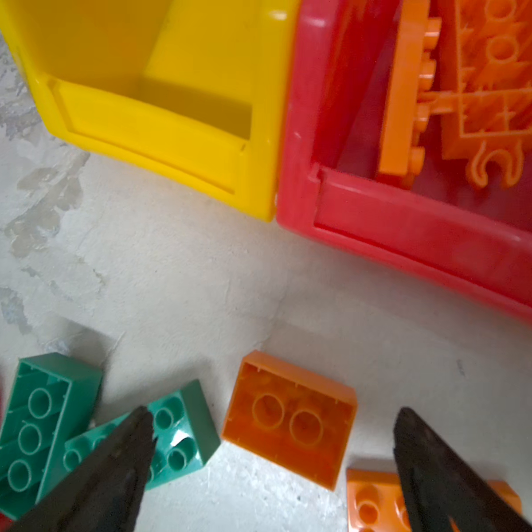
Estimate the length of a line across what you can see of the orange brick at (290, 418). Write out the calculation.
Physical size ≈ 4.8 cm
Endpoints: (232, 395), (347, 441)
Size in the image = √((347 - 232)² + (441 - 395)²) = 124 px
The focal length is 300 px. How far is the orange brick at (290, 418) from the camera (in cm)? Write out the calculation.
Depth = focal length · physical size / size in the image = 300 · 4.8 / 124 = 11.6 cm
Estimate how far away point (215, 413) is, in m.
0.146
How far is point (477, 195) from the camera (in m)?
0.129
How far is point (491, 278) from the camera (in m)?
0.097
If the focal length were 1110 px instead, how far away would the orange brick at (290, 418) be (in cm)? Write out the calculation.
Depth = focal length · physical size / size in the image = 1110 · 4.8 / 124 = 43.0 cm
